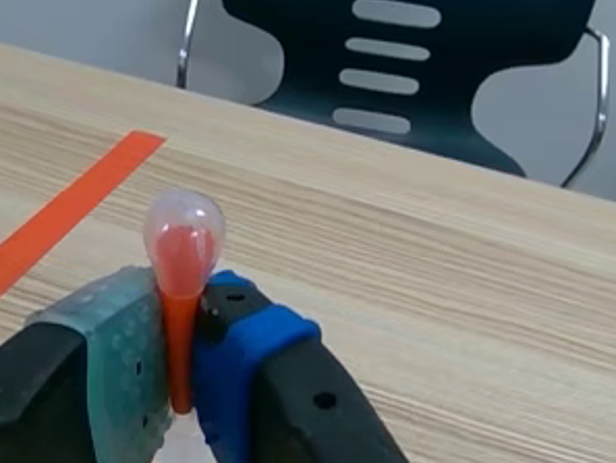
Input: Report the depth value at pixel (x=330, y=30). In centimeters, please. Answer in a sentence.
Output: I'd estimate 105.6 cm.
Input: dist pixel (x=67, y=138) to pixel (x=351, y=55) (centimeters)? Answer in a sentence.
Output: It comes to 70.4 cm.
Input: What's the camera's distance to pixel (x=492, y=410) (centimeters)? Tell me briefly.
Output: Maybe 30.2 cm.
